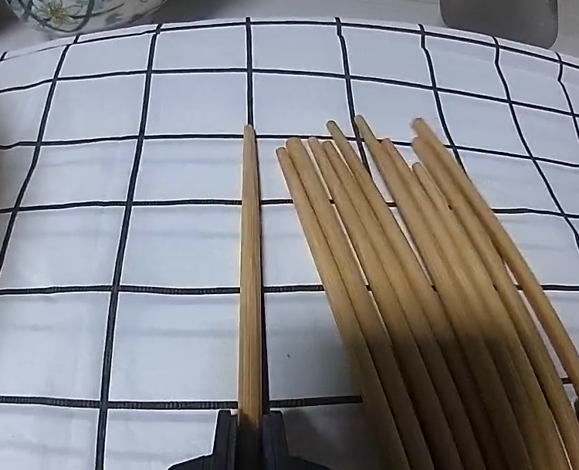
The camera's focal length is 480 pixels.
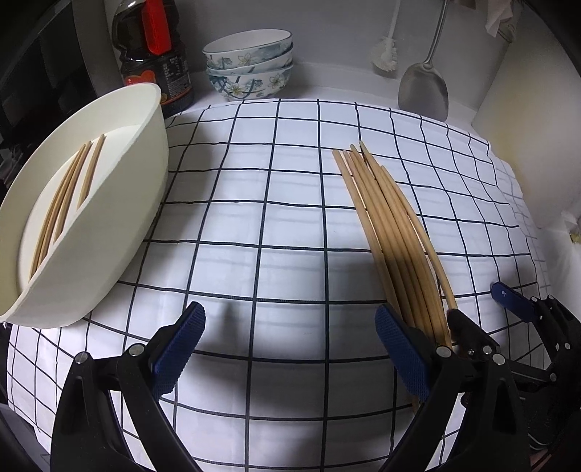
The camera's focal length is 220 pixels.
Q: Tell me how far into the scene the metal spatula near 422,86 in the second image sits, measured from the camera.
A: 216 millimetres from the camera.
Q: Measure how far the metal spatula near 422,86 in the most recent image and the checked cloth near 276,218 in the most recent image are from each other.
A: The distance is about 286 millimetres.
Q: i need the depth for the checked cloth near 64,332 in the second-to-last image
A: Roughly 135 millimetres from the viewpoint.
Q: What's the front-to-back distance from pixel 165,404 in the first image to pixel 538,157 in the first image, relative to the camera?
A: By about 96 millimetres.
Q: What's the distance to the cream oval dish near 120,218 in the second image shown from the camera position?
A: Around 107 millimetres.
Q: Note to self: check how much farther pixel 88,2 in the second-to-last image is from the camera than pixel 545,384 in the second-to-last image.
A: Pixel 88,2 in the second-to-last image sits 74 millimetres further back.
